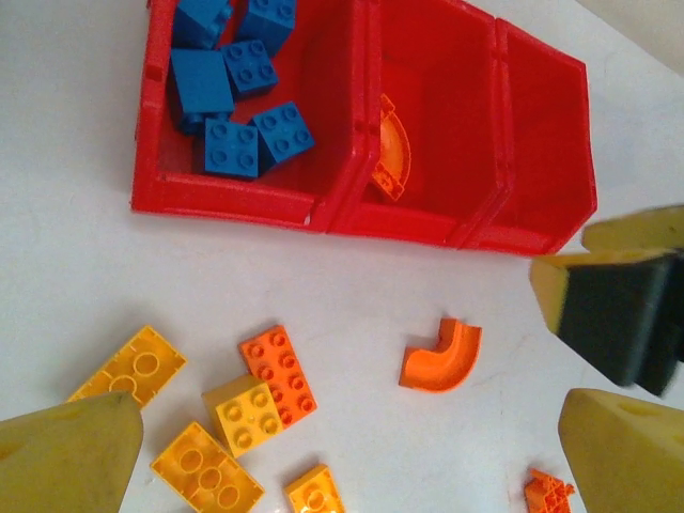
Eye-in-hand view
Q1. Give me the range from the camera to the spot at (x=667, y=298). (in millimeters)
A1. 165 mm or so.

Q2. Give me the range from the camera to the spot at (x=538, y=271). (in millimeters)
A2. 211 mm or so.

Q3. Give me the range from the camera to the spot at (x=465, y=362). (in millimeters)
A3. 353 mm or so.

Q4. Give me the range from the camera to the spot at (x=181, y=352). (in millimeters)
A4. 257 mm or so.

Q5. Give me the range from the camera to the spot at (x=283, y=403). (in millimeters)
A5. 276 mm or so.

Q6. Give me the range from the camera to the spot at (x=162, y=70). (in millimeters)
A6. 195 mm or so.

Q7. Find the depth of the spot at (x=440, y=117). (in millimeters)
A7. Looks like 358 mm.

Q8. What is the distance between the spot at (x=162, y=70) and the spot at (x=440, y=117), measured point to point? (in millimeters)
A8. Around 236 mm, point to point.

